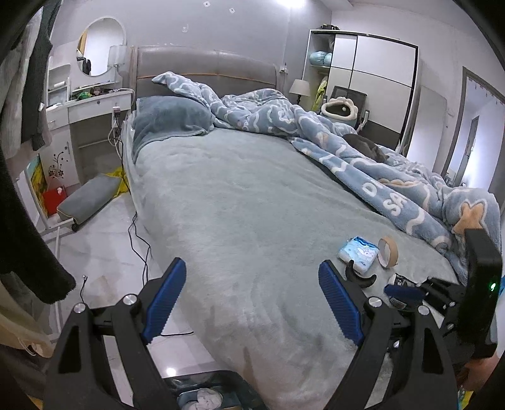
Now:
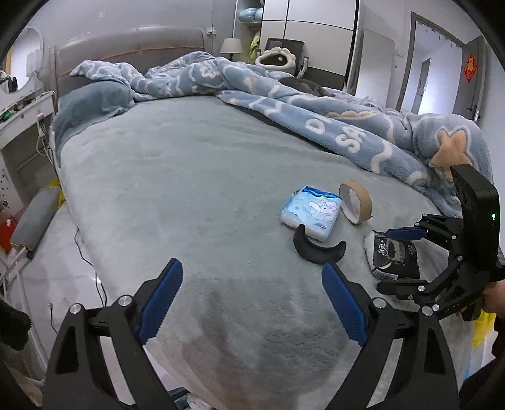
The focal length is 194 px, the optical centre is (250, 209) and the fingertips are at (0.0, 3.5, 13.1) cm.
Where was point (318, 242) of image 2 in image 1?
[359, 273]
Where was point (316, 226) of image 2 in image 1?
[360, 263]
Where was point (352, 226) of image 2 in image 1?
[382, 269]
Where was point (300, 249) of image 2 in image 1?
[348, 275]
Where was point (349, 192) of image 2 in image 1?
[384, 245]
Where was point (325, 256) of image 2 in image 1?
[362, 283]
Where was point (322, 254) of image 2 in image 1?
[360, 281]
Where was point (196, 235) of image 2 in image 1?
[283, 254]
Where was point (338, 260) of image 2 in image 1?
[368, 286]
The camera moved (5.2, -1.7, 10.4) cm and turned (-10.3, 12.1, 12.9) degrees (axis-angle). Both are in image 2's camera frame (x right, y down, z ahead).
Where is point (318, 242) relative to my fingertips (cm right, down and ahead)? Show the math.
Match in image 1: (359, 273)
Lens distortion: too large to triangulate
Depth ≈ 19.2 cm
Right of the camera ≈ 7.0 cm
Down from the camera ≈ 3.4 cm
From the fingertips = (right, down, depth) − fingertips = (7.0, 3.4, 19.2) − (0.0, 3.5, 13.1) = (7.0, -0.1, 6.1) cm
Is that point where the fingertips would close? no
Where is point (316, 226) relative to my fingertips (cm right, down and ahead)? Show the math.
Match in image 1: (360, 263)
Lens distortion: too large to triangulate
Depth ≈ 18.7 cm
Right of the camera ≈ 6.6 cm
Down from the camera ≈ 1.8 cm
From the fingertips = (right, down, depth) − fingertips = (6.6, 1.8, 18.7) − (0.0, 3.5, 13.1) = (6.6, -1.7, 5.6) cm
Is that point where the fingertips would close? no
